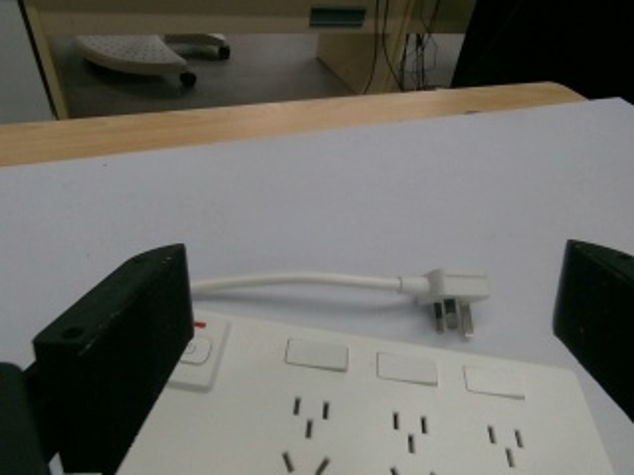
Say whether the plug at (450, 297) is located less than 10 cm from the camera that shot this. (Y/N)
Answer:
N
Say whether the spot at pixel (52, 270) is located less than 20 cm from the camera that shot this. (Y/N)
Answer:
N
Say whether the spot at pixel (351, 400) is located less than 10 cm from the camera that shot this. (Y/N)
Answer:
N
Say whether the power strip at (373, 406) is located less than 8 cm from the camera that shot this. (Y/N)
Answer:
N
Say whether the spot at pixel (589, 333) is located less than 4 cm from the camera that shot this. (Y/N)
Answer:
N
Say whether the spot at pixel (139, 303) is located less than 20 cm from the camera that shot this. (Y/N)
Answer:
Y
